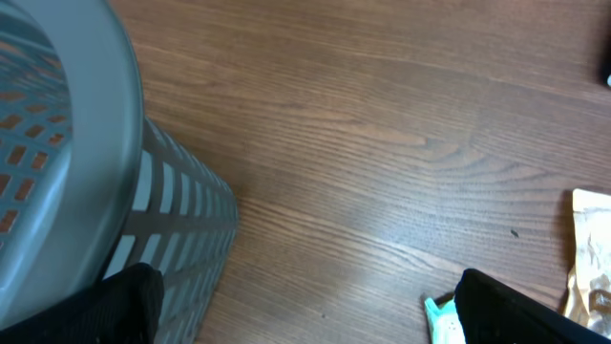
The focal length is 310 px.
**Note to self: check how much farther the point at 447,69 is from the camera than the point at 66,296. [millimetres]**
290

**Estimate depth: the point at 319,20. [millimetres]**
394

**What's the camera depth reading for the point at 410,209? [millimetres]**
340

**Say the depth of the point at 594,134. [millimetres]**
336

